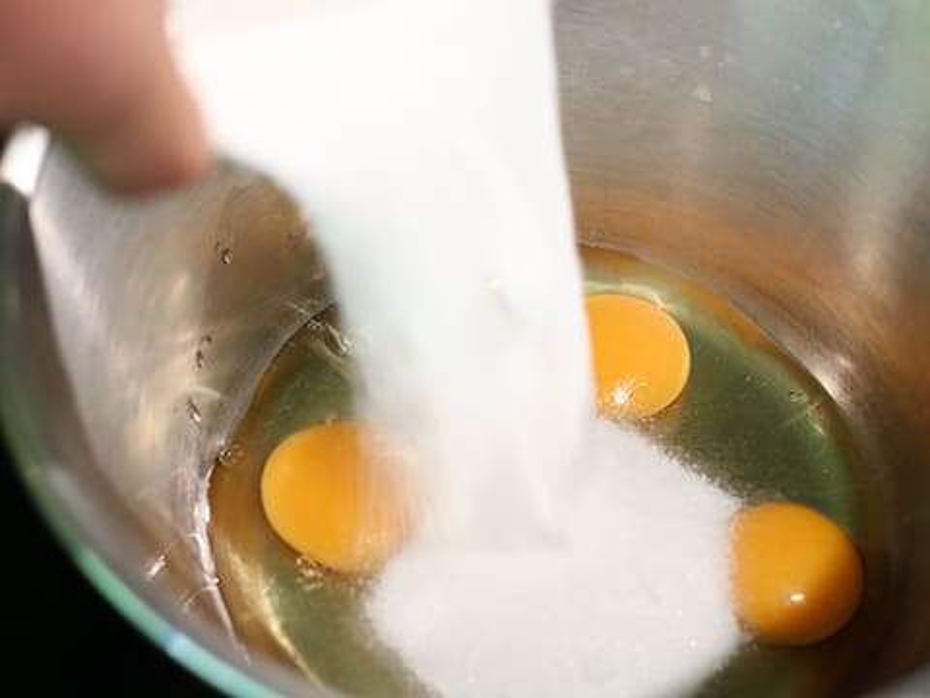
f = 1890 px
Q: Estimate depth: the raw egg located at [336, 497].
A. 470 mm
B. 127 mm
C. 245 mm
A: A
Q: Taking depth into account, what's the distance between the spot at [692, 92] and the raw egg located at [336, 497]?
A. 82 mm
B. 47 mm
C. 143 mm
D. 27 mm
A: C
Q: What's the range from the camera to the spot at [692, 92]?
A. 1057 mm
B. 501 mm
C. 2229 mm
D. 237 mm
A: B
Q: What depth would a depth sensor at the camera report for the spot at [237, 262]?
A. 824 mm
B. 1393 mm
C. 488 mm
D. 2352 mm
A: C
